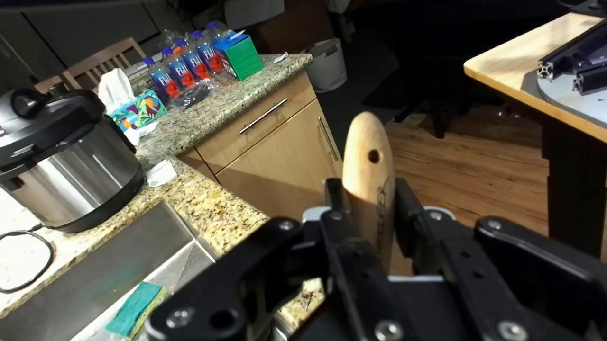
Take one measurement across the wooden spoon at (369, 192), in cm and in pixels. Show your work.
True span ≈ 2.2 cm
Edges: (344, 192), (394, 192)
Apparent span = 394 − 344 = 50 px
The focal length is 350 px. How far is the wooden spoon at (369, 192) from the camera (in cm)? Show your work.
Distance = focal length × true span / apparent span = 350 × 2.2 / 50 = 15.4 cm
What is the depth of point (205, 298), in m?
0.088
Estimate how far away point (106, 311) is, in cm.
75.9
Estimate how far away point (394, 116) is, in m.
2.201
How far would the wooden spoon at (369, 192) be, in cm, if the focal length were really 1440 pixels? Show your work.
Distance = focal length × true span / apparent span = 1440 × 2.2 / 50 = 63.4 cm
